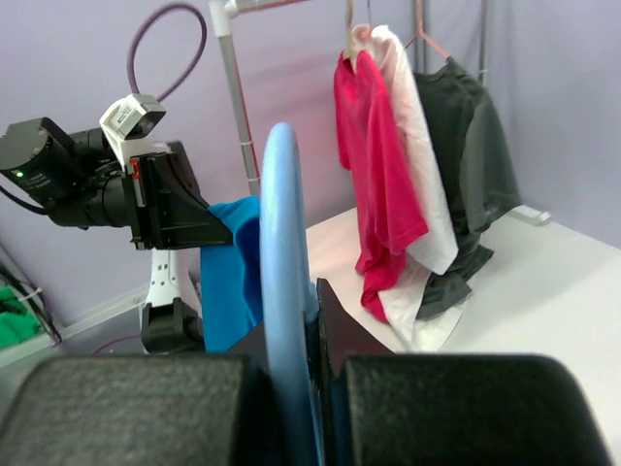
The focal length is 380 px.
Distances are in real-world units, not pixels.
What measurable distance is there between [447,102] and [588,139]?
30.3cm

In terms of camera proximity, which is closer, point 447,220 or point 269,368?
point 269,368

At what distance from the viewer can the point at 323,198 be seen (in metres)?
1.015

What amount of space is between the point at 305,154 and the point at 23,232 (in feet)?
1.990

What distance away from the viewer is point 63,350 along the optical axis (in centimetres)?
76.6

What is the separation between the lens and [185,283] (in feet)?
2.019

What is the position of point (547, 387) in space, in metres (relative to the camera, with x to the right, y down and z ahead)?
(0.019, 0.012, 0.031)

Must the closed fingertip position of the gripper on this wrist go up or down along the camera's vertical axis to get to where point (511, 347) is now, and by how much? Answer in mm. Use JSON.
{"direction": "down", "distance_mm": 152}

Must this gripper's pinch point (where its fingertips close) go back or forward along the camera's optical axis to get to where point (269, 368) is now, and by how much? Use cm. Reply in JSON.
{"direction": "back", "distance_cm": 7.9}

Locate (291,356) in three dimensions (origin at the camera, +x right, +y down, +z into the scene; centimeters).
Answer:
(-0.4, 2.2, 6.9)

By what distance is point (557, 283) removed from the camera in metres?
0.673

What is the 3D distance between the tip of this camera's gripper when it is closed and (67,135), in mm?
361

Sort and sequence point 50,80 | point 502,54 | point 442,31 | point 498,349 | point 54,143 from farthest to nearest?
1. point 442,31
2. point 502,54
3. point 50,80
4. point 498,349
5. point 54,143

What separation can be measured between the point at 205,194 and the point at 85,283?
1.051ft

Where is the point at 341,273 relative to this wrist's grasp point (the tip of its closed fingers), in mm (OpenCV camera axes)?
(58, 57, 659)

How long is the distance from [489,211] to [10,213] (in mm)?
840

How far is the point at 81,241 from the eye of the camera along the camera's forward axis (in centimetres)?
77.7

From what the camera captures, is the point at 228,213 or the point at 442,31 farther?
the point at 442,31

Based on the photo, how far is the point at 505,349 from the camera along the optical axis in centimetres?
58.6

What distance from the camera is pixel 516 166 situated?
847mm

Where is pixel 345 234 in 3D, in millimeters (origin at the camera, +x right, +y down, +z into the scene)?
(76, -7, 925)

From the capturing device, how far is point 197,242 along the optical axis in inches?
16.16

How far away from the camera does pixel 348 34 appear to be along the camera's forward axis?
61.9 cm

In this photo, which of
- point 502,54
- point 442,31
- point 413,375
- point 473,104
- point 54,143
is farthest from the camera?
point 442,31

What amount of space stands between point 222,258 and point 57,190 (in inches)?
6.87

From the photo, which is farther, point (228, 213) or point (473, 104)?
point (473, 104)

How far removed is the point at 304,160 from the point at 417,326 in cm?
49.5
